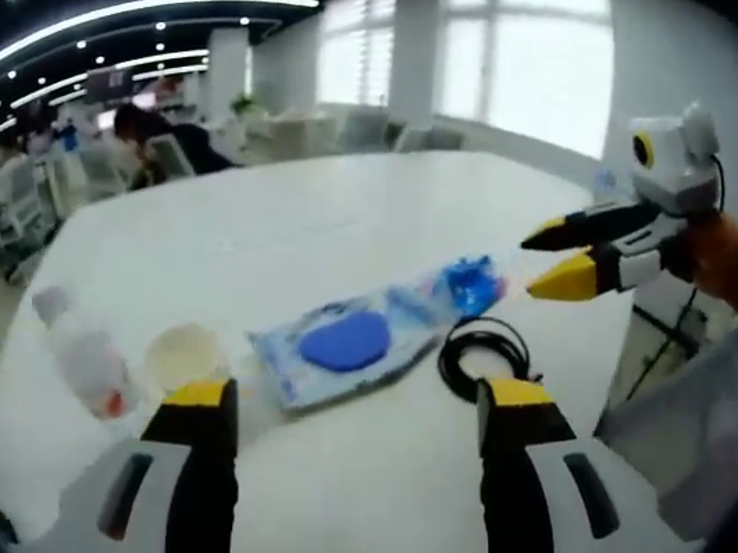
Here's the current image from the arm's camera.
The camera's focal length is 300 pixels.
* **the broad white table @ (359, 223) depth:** 611 millimetres
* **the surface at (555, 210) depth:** 864 millimetres
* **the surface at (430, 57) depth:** 2345 millimetres
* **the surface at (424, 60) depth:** 2405 millimetres
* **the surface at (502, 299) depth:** 423 millimetres
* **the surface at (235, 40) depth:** 3699 millimetres
